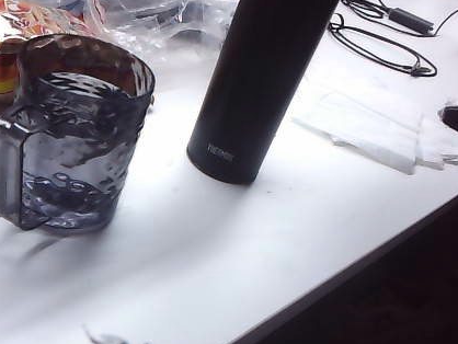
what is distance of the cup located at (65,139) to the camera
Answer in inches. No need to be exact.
10 inches
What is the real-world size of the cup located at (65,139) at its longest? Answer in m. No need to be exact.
0.12 meters
